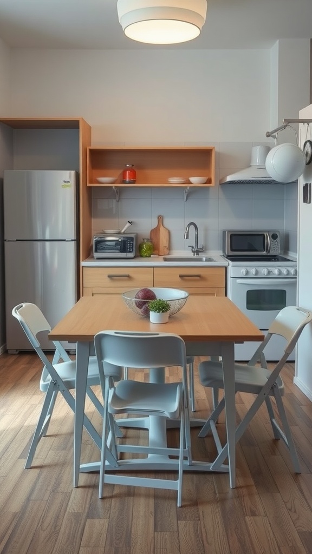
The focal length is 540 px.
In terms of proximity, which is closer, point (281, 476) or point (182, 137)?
point (281, 476)

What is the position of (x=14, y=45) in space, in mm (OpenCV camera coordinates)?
(-1312, -2145, 4961)

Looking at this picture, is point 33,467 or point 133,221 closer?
point 33,467

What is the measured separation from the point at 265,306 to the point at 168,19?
8.25ft

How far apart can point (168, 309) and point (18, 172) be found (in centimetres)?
261

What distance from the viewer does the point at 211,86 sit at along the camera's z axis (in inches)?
200

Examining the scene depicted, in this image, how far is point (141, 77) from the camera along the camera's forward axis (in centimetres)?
506

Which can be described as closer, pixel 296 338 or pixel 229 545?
pixel 229 545

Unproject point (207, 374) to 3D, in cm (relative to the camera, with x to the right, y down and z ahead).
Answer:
(26, 49, 271)

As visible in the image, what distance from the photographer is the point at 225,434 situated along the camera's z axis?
305cm

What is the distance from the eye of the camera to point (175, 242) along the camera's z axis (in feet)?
17.1

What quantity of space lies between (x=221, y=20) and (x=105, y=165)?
1.62 meters

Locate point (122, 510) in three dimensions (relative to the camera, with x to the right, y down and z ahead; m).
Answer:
(-0.14, 0.98, 2.25)

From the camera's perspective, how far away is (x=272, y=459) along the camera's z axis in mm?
2742

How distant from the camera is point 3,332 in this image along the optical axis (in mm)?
4824

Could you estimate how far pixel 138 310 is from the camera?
269 cm

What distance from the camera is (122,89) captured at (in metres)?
5.07

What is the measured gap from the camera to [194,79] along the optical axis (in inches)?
199

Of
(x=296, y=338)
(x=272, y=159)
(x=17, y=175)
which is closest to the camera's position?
(x=296, y=338)

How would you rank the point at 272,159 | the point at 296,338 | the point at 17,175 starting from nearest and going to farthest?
the point at 296,338
the point at 272,159
the point at 17,175

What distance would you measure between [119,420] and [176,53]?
3532 mm

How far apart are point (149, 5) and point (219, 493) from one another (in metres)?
2.45

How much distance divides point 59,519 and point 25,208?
9.91ft
